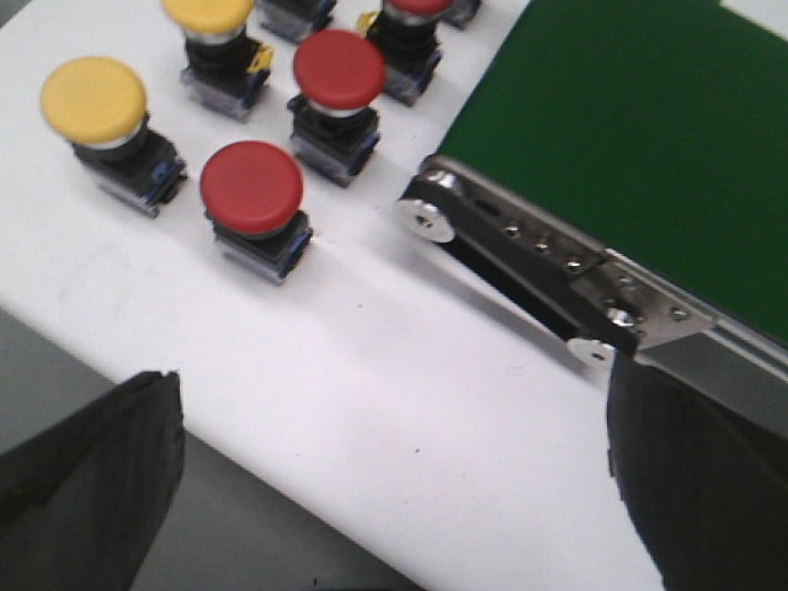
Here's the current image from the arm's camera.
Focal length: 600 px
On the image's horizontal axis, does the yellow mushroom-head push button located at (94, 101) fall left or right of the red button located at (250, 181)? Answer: Left.
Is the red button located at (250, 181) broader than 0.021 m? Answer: Yes.
